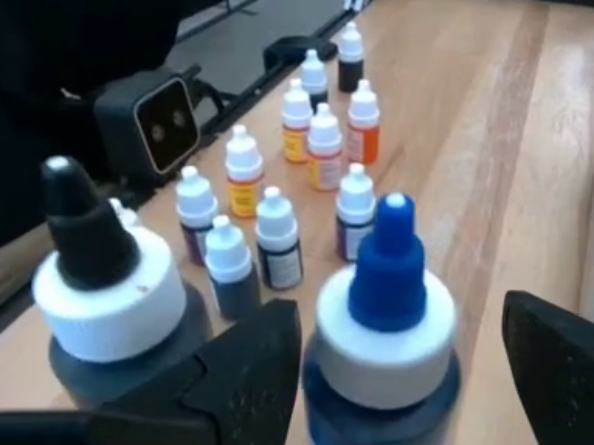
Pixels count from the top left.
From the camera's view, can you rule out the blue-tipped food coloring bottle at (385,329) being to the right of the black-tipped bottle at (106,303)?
no

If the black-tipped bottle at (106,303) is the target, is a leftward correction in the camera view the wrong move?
no

